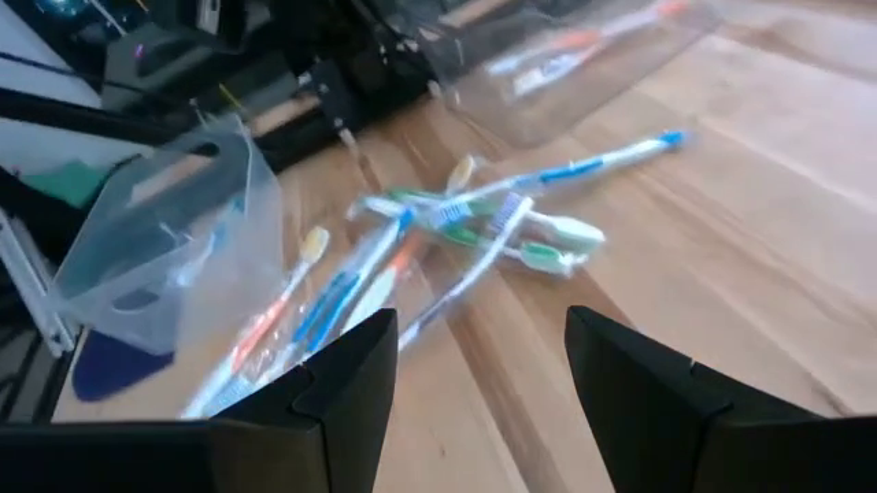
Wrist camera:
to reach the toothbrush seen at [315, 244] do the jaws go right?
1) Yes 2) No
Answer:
2
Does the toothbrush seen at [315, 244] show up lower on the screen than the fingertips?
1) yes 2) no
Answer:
2
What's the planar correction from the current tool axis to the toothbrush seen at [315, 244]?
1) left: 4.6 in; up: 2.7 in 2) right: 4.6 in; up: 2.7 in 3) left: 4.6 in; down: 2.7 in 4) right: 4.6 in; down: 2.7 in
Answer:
3
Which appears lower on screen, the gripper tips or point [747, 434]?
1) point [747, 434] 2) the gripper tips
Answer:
1
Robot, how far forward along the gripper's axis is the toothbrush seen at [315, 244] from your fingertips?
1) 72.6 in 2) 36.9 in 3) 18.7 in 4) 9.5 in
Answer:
4
